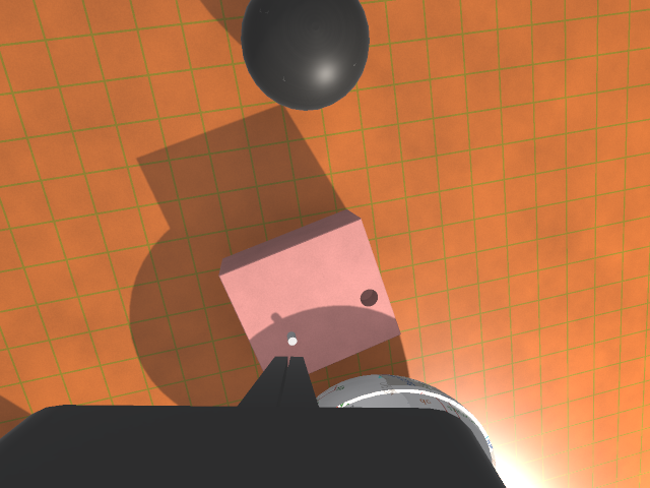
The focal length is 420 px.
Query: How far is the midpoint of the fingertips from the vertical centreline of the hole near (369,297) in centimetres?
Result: 6.2
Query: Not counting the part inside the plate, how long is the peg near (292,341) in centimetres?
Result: 0.8
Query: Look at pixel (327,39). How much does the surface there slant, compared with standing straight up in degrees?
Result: 79
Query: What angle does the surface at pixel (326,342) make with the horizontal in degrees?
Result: 0
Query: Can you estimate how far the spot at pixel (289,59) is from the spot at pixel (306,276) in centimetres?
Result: 11.6
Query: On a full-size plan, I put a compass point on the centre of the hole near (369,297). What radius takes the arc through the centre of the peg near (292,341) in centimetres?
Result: 5.2
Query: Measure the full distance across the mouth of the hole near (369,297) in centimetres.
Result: 1.1
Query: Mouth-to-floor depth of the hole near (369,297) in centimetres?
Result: 1.2
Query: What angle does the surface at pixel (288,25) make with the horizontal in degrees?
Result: 23
